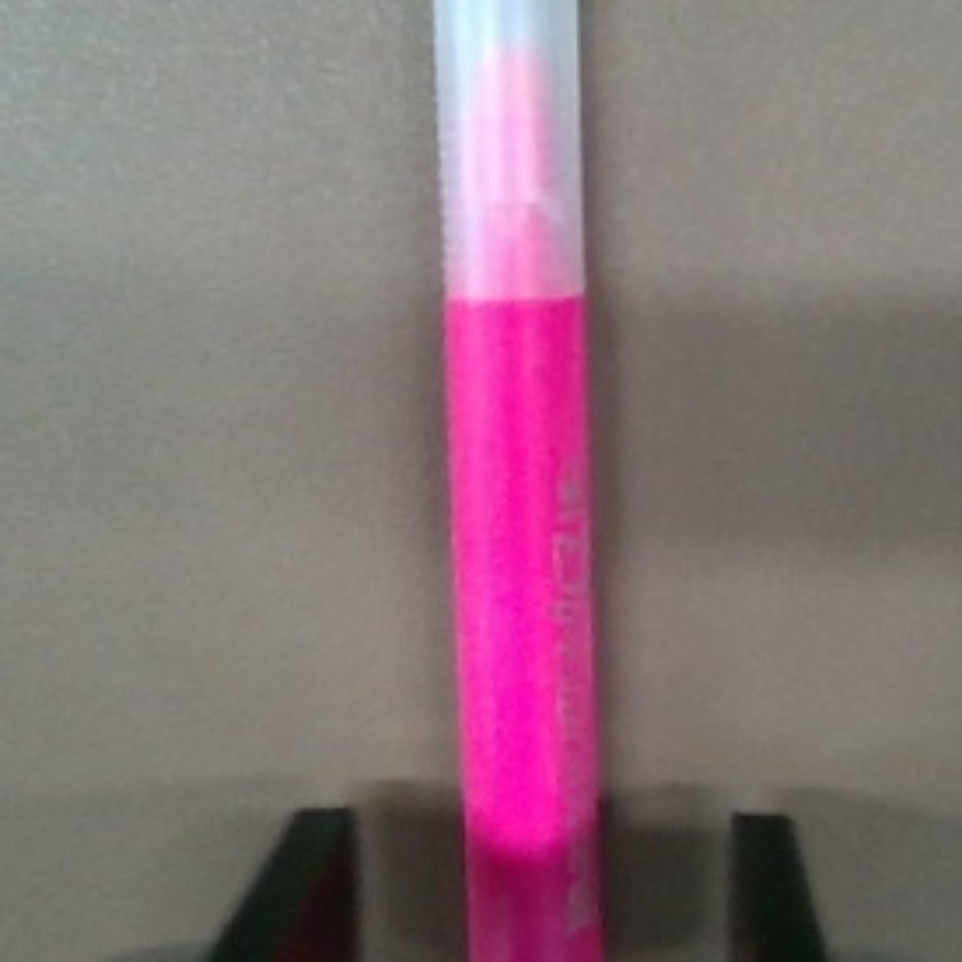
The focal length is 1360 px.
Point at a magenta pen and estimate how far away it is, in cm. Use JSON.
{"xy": [512, 571], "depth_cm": 14.7}
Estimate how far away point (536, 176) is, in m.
0.14
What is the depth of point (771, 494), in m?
0.16
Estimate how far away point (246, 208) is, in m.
0.15
